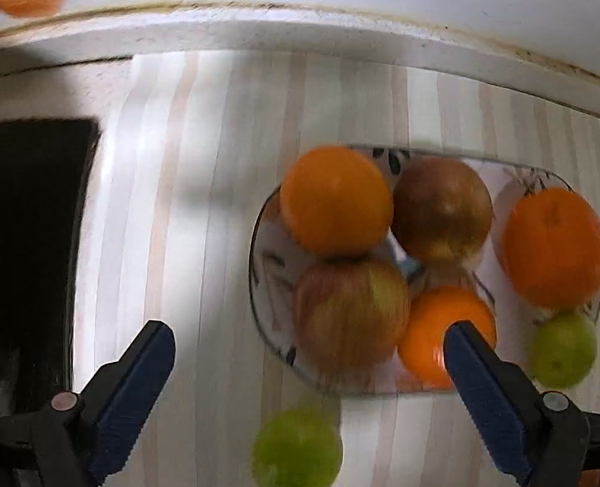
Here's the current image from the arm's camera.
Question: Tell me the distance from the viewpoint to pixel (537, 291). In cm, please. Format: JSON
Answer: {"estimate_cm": 19.7}

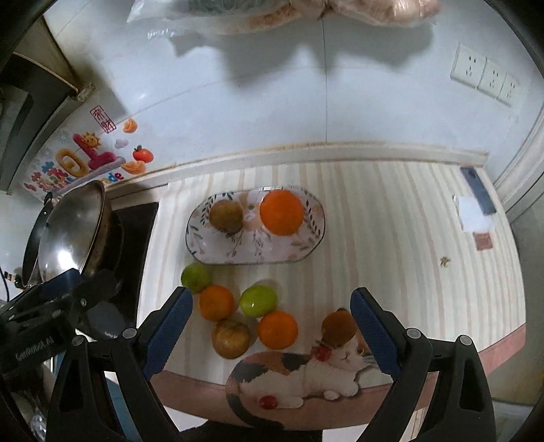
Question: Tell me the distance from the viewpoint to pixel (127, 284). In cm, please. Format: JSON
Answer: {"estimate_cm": 41.2}

